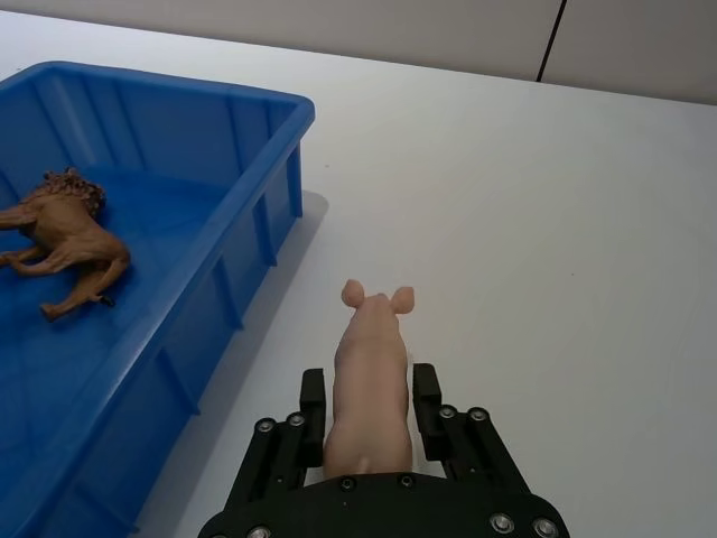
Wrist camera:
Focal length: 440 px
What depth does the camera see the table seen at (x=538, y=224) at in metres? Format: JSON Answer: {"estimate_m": 0.308}
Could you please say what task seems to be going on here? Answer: The gripper seems to be picking up a toy pig, perhaps to put it in the blue bin.
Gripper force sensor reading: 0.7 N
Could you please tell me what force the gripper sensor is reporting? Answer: The gripper force sensor is reporting 0.7 N.
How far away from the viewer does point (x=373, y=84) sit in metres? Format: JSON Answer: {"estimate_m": 0.443}
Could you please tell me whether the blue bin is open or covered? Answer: It is open.
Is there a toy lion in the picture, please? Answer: Yes, there is.
